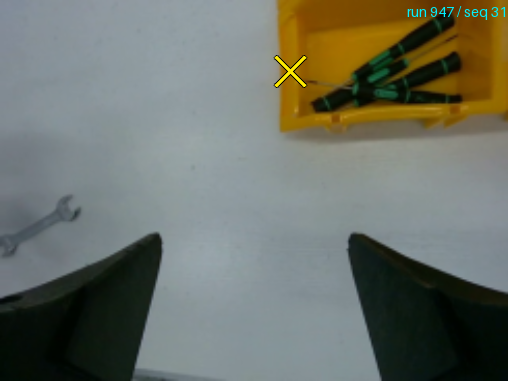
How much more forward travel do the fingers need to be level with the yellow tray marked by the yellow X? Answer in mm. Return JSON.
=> {"result_mm": 203}
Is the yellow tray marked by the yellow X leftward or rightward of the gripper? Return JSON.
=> {"result": "right"}
